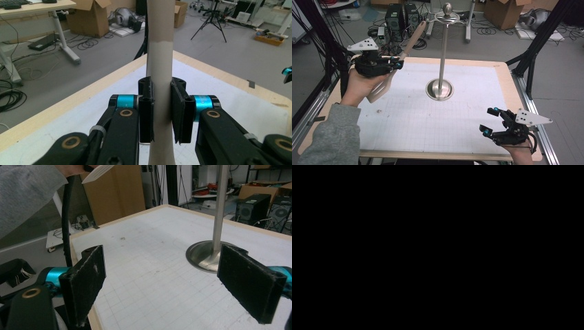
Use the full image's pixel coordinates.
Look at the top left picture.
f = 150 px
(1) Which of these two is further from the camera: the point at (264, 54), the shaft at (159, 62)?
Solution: the point at (264, 54)
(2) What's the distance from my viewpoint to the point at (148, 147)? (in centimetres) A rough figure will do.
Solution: 37cm
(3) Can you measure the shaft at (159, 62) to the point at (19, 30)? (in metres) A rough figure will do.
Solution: 1.98m
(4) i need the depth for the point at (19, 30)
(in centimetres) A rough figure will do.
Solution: 150cm
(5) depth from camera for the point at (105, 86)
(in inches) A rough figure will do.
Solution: 21in
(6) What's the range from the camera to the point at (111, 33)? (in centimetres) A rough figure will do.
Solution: 234cm
